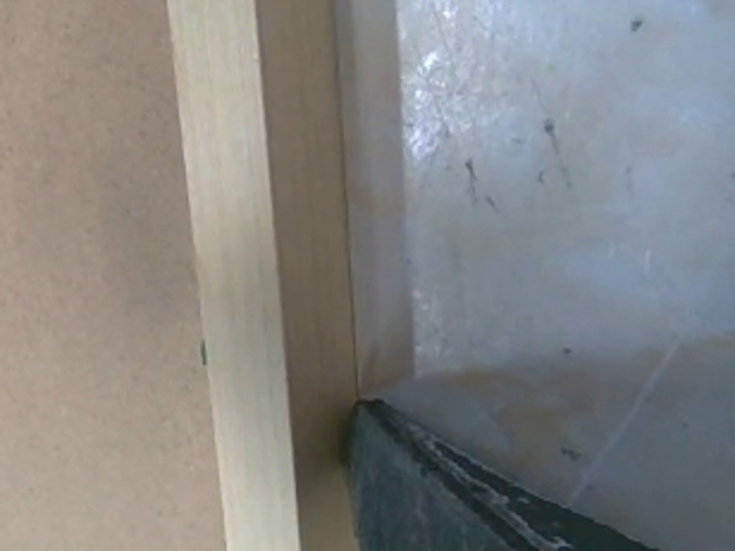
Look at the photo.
Of the two, pixel (590,51) and pixel (223,421), the one nearest the camera is pixel (590,51).
The distance from the camera to pixel (683,13) is 11.2 centimetres.
The vector from pixel (99,63) to pixel (223,421) has a length of 6.1 centimetres.
The direct distance between pixel (726,141) and pixel (282,139) works out to 5.1 centimetres.
